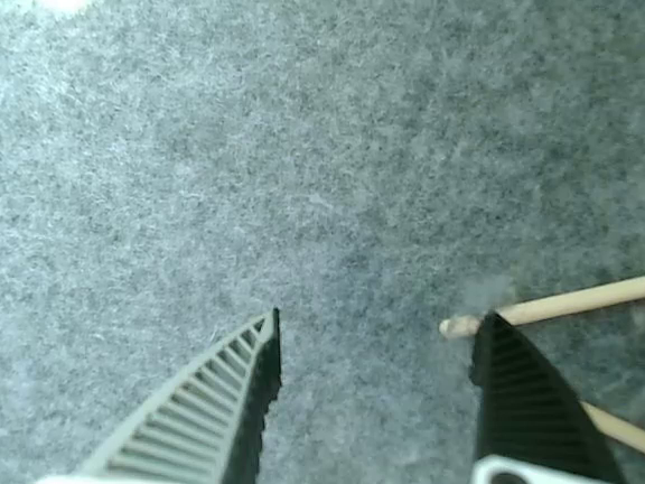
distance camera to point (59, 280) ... 16 cm
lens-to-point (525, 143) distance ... 15 cm
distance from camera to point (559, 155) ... 15 cm
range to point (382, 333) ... 15 cm
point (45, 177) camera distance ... 16 cm
